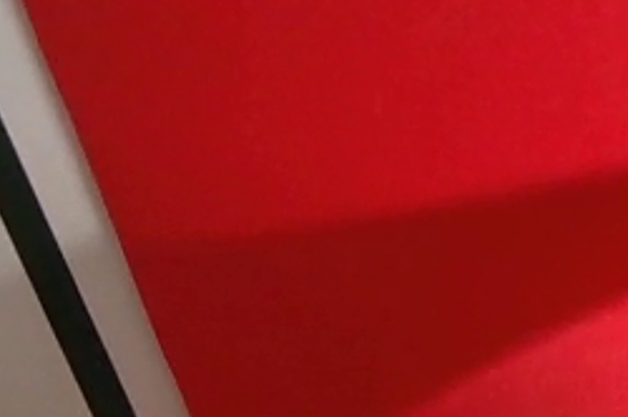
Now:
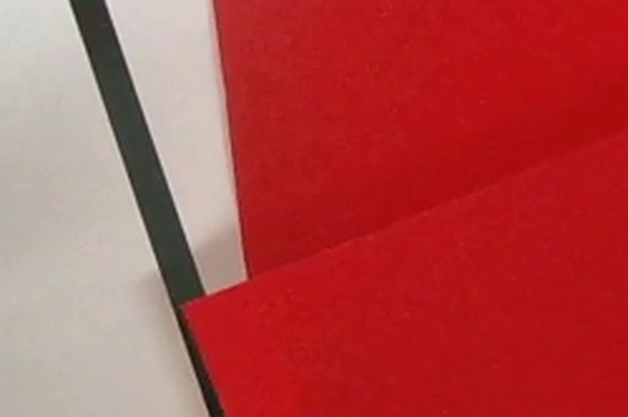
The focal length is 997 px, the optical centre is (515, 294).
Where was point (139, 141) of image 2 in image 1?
[82, 334]
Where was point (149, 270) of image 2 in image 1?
out of view
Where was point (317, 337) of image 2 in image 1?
out of view
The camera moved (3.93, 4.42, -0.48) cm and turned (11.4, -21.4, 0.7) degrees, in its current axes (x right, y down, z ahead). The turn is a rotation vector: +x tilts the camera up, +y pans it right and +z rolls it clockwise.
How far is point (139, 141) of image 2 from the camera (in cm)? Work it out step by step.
In image 1: (82, 334)
Lens distortion: small
Without the rotation = (82, 334) rotated by (-11.4, 21.4, -0.7) degrees = (476, 530)
Disparity in y = 530 − 141 = 389 px
Pixels from centre = 530 − 294 = 236 px
Depth = (focal length × move down − pixels from centre × move ahead) / disparity = (997 × 4.42 − 236 × (-0.48)) / 389 = (4406.74 − (-113.28)) / 389 = 4520.02 / 389 = 11.6 cm
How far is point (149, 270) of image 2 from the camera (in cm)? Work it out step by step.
In image 1: out of view, so can't triangulate
Estimated depth ≈ 11.3 cm
